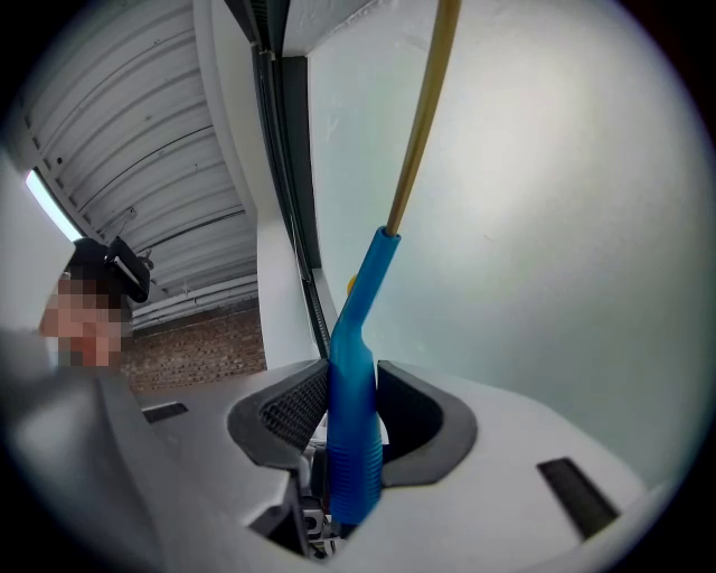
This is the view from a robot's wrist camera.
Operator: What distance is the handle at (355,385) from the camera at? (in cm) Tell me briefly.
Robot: Somewhere near 8.5 cm.
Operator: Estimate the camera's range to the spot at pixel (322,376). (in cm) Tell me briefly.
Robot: Estimated at 8.7 cm.
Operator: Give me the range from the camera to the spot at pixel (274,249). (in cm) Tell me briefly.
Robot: Estimated at 90.6 cm.
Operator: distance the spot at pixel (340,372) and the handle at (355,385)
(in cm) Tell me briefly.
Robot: Just about 1.1 cm.
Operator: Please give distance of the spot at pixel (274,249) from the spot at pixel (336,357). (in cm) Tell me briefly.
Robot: It comes to 96.0 cm.
